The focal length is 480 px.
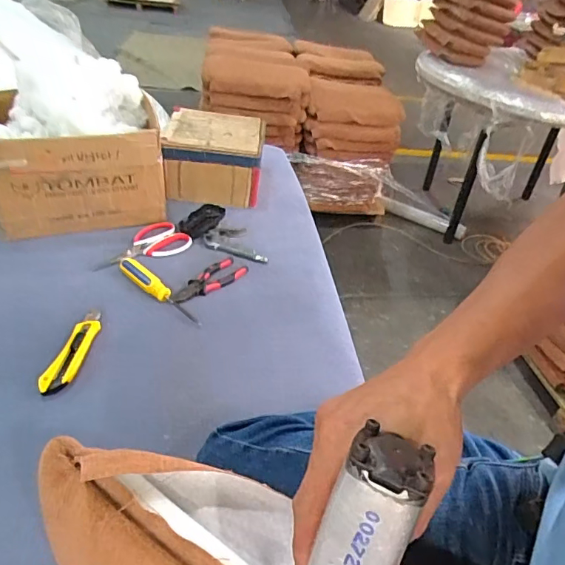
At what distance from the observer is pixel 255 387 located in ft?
2.267

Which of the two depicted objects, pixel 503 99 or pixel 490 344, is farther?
pixel 503 99

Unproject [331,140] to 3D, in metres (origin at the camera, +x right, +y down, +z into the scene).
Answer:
(0.220, -0.635, 2.151)

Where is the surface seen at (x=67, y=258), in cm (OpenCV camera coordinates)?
(-38.7, -4.3, 86.5)

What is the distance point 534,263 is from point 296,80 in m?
2.150

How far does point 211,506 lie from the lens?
347 millimetres

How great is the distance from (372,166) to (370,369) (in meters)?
1.081

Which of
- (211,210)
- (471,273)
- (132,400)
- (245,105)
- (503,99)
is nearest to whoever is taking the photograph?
(132,400)

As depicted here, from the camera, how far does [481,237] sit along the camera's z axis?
2587 millimetres

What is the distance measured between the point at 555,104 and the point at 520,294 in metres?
1.858

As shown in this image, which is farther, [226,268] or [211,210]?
[211,210]

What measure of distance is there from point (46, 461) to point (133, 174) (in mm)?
633

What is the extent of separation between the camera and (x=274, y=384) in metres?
0.701

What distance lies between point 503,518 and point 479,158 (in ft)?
6.684

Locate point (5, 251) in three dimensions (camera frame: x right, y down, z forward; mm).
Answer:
(-493, -55, 855)

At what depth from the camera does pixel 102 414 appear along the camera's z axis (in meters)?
0.614

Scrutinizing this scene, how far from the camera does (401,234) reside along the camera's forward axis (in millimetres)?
2611

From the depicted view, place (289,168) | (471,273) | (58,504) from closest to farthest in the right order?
1. (58,504)
2. (289,168)
3. (471,273)

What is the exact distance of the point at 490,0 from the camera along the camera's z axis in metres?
2.115

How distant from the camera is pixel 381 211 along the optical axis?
8.514 feet

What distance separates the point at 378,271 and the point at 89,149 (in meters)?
1.737

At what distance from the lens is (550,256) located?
12.80 inches

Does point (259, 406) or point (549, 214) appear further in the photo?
point (259, 406)
